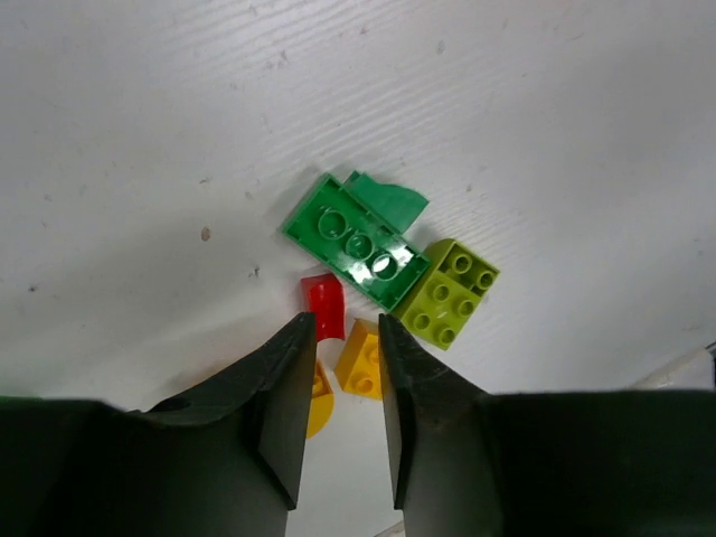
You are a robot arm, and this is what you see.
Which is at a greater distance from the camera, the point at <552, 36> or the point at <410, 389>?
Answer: point at <552, 36>
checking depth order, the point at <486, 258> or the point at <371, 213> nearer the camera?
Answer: point at <371, 213>
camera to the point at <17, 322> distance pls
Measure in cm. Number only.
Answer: 17.5
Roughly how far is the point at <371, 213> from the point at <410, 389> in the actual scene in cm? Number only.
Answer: 11.4
